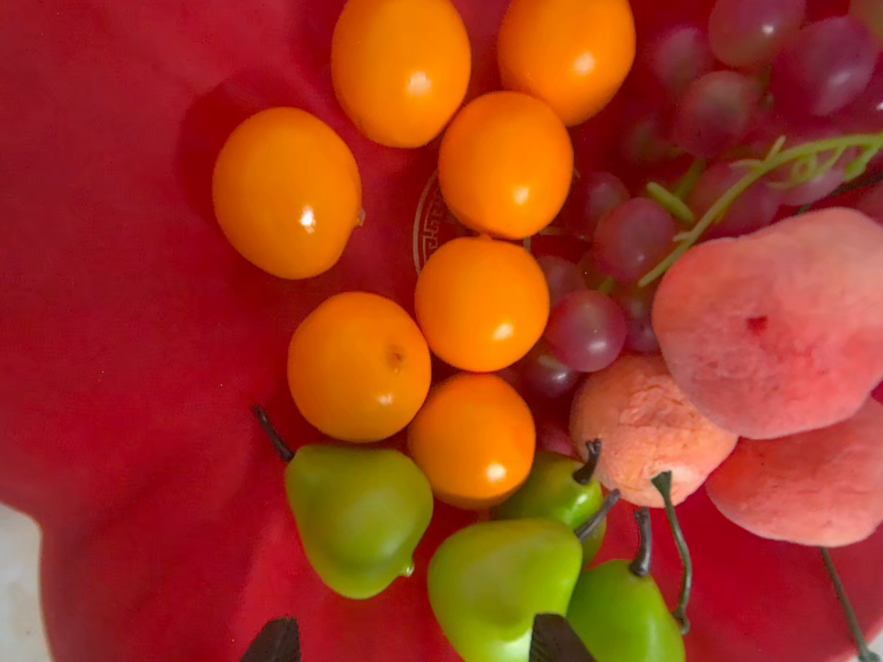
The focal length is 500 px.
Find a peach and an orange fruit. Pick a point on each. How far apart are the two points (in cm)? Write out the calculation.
Peach: at (783, 305), depth: about 9.1 cm
Orange fruit: at (399, 35), depth: about 10.8 cm
Difference in the image plane: about 9.0 cm
Depth difference = 10.8 - 9.1 = 1.7 cm
Total distance = sqrt(difference in the image plane^2 + depth difference^2) = sqrt(9.0^2 + 1.7^2) = 9.2 cm
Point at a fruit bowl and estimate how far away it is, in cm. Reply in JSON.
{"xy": [26, 84], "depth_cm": 7.9}
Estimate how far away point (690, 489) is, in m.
0.134
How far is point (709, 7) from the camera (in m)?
0.129
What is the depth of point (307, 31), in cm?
11.9
